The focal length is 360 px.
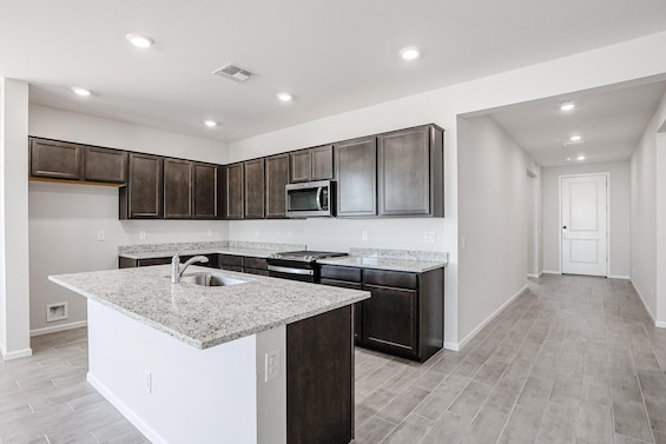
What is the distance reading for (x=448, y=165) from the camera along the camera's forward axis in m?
3.51

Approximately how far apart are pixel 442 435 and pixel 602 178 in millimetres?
7935

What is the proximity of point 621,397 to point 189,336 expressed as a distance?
3.01 m

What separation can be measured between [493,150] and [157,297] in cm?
421

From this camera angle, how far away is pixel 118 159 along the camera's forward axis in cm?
450

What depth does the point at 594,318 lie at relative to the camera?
4492mm

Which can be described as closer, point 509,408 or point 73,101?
point 509,408

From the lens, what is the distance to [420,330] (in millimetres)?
3101

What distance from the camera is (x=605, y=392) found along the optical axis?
2.58m

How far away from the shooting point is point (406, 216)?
3463 mm

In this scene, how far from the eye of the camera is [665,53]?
248cm

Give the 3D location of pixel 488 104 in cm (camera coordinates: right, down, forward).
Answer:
(143, -108, 328)

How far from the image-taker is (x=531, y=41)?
8.70 feet

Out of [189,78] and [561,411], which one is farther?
[189,78]

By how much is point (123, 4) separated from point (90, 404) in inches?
106

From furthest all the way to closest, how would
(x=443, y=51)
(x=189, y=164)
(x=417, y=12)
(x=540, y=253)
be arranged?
(x=540, y=253)
(x=189, y=164)
(x=443, y=51)
(x=417, y=12)

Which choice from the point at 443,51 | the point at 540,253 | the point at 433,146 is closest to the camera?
the point at 443,51

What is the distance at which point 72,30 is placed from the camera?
2553 mm

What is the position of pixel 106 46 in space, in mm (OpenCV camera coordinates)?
(-1712, -1326, 2773)

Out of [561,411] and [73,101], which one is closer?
[561,411]

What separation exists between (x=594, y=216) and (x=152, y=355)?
893 cm

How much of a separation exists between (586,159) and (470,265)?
213 inches

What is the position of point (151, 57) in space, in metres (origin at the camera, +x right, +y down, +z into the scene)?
(-1.46, -1.33, 2.95)
